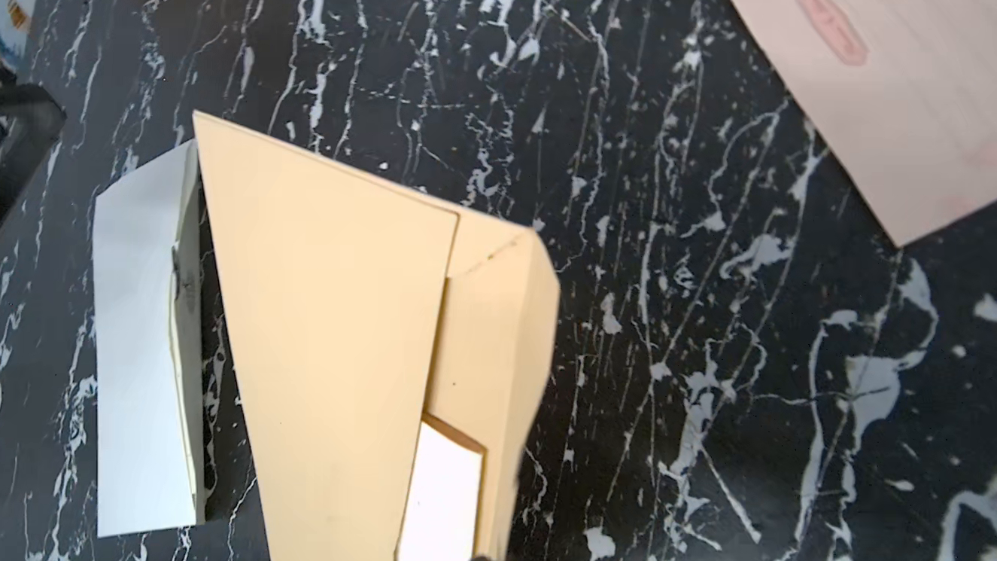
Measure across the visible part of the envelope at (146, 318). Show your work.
Physical size ≈ 21.7 cm
Edge pixels: (144, 165), (151, 528)
Apparent size = √((151 - 144)² + (528 - 165)²) = 363 px
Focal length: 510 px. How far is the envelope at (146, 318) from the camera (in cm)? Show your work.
Distance from the camera = focal length · physical size / apparent size = 510 · 21.7 / 363 = 30.5 cm
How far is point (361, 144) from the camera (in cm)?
26.2
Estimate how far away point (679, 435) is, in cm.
17.4
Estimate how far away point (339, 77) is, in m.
0.275
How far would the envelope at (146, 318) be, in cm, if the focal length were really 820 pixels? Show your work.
Distance from the camera = focal length · physical size / apparent size = 820 · 21.7 / 363 = 49.0 cm
